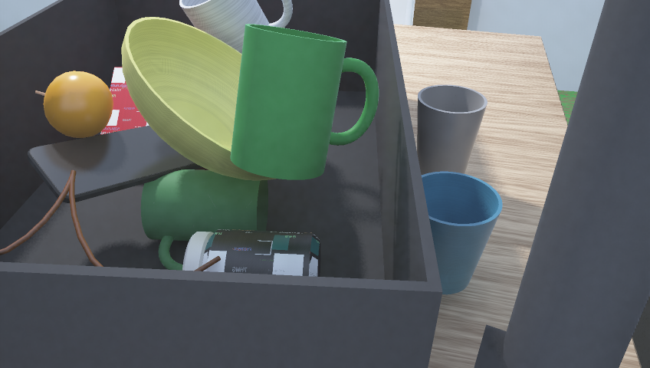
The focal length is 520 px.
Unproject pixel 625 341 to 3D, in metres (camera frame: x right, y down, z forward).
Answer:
(0.129, 0.068, 0.224)

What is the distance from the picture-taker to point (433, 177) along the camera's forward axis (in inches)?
18.45

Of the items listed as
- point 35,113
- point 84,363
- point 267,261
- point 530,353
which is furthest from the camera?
point 35,113

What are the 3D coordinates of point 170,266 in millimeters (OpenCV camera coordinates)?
(-140, 75, 471)

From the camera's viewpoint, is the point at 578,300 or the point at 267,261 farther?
the point at 267,261

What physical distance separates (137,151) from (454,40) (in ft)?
2.441

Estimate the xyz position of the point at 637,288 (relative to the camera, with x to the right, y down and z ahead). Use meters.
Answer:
(0.126, 0.042, 0.210)

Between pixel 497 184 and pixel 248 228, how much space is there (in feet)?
1.015

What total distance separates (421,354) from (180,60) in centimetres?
39.0

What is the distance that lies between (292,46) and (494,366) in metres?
0.222

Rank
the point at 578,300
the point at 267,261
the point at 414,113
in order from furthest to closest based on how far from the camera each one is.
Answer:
the point at 414,113
the point at 267,261
the point at 578,300

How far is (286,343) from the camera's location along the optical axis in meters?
0.260

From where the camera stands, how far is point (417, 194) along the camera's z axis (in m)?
0.297

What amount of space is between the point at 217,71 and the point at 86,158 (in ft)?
0.534

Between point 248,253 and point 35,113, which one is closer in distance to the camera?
point 248,253

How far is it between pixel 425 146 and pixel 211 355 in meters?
0.359

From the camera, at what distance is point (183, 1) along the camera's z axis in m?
0.564

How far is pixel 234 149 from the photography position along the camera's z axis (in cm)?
37.8

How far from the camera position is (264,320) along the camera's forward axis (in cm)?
25.1

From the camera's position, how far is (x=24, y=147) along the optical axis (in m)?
0.562

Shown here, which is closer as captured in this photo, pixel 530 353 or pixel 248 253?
pixel 530 353

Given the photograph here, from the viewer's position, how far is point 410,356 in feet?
0.852

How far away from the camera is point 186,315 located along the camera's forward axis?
0.252 meters
